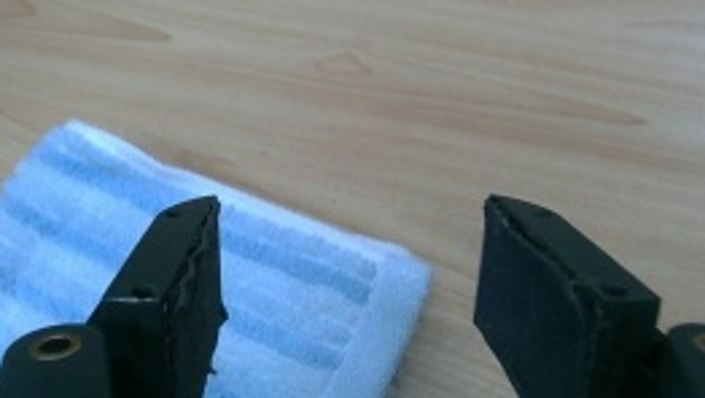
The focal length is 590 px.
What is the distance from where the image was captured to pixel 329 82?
8.33 inches

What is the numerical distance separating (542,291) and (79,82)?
19.9 centimetres

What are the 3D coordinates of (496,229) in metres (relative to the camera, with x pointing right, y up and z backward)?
(0.023, -0.005, -0.097)

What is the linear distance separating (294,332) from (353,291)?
1.7cm

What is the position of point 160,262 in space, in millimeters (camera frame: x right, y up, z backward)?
(-26, -9, -78)

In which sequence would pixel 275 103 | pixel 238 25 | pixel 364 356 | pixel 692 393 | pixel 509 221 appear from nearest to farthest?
pixel 692 393
pixel 509 221
pixel 364 356
pixel 275 103
pixel 238 25

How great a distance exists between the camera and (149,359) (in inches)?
2.72

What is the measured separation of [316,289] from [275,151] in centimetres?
6.7

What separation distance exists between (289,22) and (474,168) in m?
0.098

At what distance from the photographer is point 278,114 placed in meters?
0.204

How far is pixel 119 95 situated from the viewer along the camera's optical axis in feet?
0.702

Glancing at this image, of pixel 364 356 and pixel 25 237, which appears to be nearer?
pixel 364 356

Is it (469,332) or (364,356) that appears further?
(469,332)

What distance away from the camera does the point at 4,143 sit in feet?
0.669

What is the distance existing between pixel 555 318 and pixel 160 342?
0.051 meters

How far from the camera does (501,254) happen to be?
9.5cm

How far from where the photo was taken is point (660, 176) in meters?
0.182

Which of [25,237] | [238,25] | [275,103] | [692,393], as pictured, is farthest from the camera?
[238,25]

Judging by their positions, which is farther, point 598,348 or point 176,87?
point 176,87

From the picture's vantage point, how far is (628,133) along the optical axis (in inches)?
7.53

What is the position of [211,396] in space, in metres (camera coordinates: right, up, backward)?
(-0.033, -0.046, -0.132)

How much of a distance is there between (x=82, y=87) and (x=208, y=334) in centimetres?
16.6

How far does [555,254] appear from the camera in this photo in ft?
0.271
